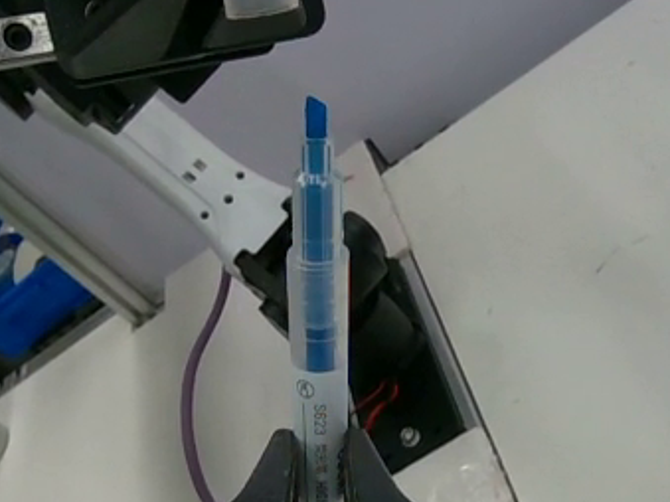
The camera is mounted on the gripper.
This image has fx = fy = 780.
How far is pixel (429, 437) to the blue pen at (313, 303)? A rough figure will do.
41 centimeters
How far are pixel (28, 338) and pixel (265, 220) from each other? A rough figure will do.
72 centimeters
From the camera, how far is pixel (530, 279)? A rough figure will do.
56 centimeters
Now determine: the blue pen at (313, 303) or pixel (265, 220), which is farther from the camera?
pixel (265, 220)
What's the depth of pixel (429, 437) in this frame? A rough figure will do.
51 centimeters
